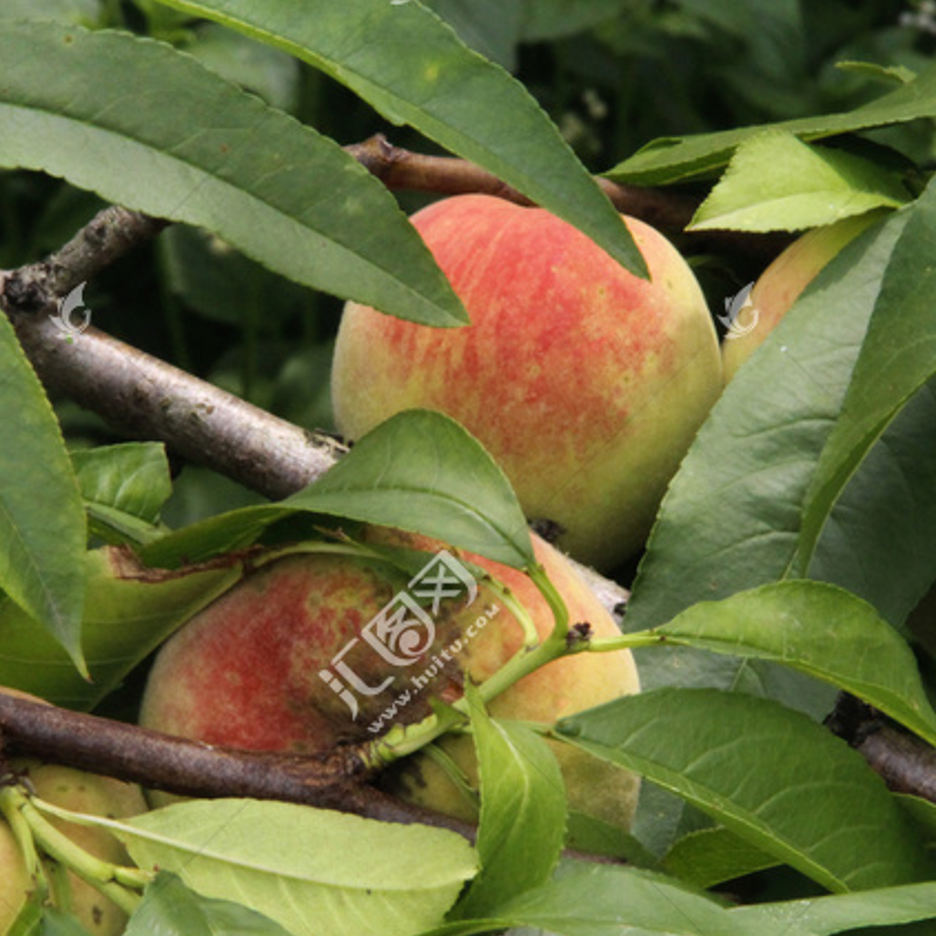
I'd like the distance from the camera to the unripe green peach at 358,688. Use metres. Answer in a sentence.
The unripe green peach at 358,688 has a depth from the camera of 0.478 metres.
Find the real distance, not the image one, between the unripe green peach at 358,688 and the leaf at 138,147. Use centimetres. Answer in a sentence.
The segment joining the unripe green peach at 358,688 and the leaf at 138,147 has a length of 10.3 centimetres.
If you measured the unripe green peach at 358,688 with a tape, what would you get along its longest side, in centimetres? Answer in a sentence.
The object referred to as the unripe green peach at 358,688 is roughly 8.0 centimetres long.
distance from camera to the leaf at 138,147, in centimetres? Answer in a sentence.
The distance between the lens and the leaf at 138,147 is 42.4 centimetres.
